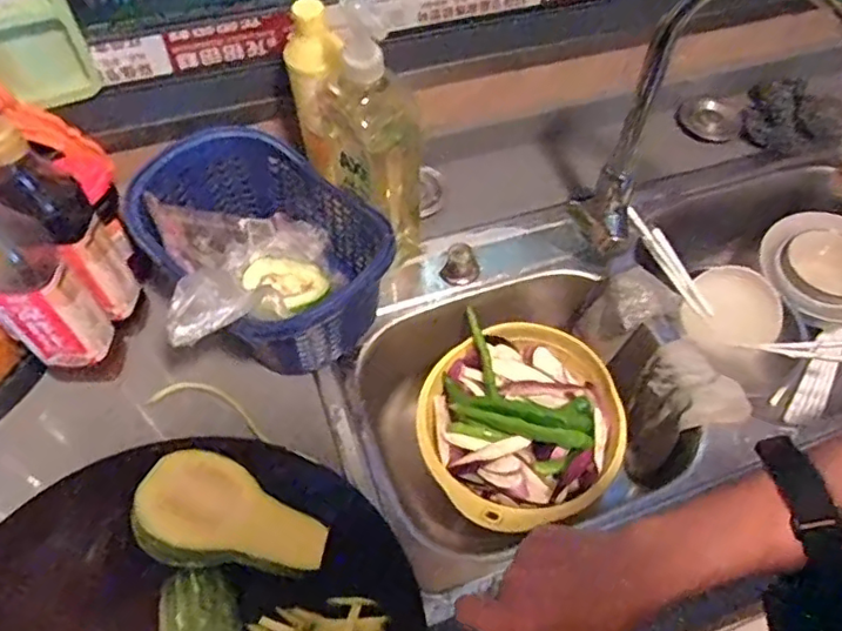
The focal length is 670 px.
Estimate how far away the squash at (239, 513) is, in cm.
51.6
